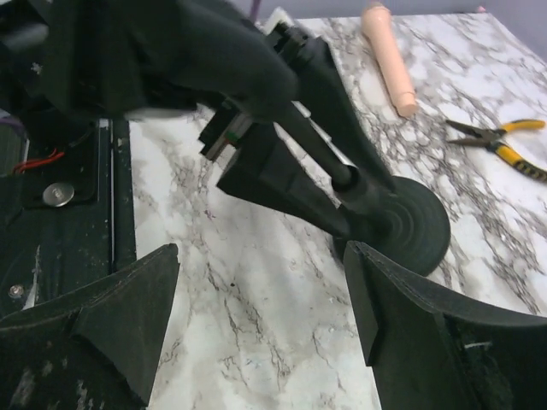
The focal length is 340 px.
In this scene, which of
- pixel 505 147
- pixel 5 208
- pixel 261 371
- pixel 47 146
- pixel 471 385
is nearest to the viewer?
pixel 471 385

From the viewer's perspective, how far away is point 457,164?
0.436 m

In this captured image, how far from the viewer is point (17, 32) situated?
265 mm

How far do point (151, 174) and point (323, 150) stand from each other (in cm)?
25.7

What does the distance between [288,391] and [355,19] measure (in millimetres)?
608

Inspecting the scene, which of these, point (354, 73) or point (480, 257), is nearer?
point (480, 257)

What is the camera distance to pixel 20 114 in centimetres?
31.7

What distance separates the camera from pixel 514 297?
34.4cm

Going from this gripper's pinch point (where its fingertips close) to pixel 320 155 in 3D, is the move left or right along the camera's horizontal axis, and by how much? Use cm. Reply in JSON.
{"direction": "right", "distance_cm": 3.0}

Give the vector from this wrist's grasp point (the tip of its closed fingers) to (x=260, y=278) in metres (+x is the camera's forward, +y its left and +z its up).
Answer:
(0.177, 0.010, -0.049)

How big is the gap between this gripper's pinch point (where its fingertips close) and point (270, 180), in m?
0.048

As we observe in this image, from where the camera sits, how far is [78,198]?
34.4 cm

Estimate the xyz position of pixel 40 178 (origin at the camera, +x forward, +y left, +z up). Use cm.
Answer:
(35.1, 25.0, 3.1)

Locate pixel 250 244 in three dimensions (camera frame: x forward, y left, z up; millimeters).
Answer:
(344, 26, -38)

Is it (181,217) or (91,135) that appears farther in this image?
(91,135)

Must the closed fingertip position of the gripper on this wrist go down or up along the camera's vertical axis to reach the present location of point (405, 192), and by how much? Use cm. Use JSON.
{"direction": "up", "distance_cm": 3.3}

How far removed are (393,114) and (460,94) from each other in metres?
0.135

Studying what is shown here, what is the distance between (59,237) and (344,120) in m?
0.303

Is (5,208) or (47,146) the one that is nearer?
(5,208)

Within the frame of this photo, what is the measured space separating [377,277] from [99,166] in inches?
13.95

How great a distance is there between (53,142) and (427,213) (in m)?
0.391

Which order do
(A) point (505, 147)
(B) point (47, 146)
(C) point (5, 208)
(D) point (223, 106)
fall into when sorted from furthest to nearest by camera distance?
(A) point (505, 147), (B) point (47, 146), (C) point (5, 208), (D) point (223, 106)

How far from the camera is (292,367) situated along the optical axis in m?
0.287

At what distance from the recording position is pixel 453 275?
35.0cm

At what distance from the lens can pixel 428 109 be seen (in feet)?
1.603

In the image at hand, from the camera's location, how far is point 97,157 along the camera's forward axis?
1.227 feet

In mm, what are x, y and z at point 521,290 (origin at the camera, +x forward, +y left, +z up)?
(349, -259, -88)
